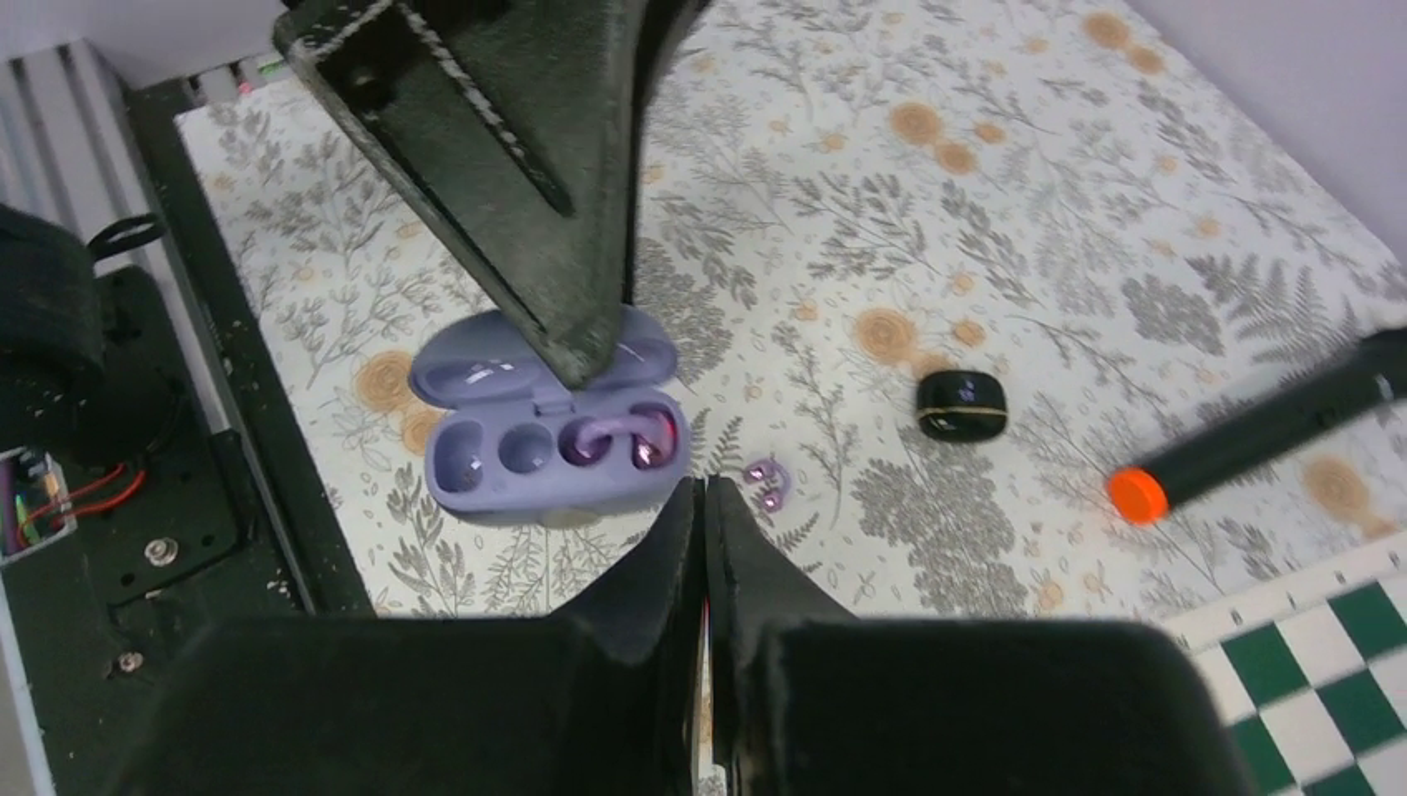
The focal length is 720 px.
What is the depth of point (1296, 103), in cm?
52.3
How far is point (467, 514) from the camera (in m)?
0.170
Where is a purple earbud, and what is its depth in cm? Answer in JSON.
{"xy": [764, 468], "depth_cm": 40.5}
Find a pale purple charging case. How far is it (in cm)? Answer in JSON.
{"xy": [500, 476], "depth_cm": 16.9}
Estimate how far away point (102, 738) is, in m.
0.339
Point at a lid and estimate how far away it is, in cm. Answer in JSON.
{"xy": [477, 365], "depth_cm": 16.7}
